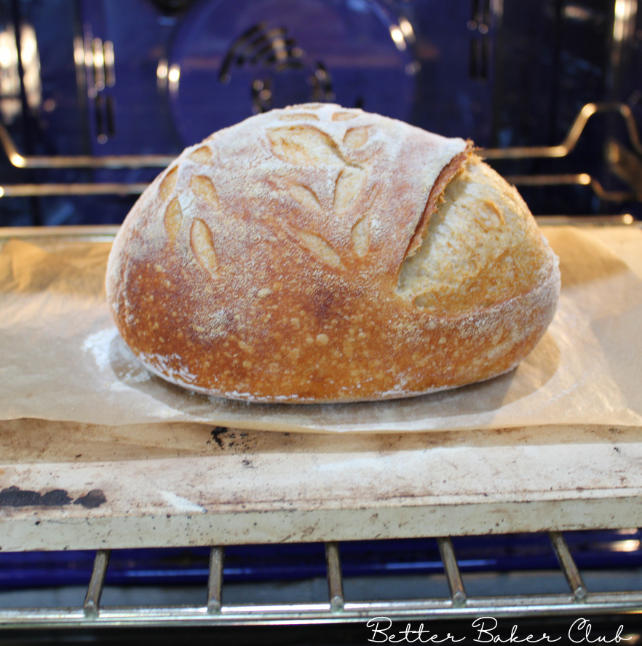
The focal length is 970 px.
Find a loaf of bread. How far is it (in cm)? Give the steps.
Location: (329, 264)
Edges: (111, 264), (555, 264)
Apparent size = 555 - 111 = 444 px
True size ~ 22.0 cm
Depth = focal length * true size / apparent size = 970 * 22.0 / 444 = 48.1 cm
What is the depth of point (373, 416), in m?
0.48
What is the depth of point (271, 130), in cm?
50.5
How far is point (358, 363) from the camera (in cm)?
47.0
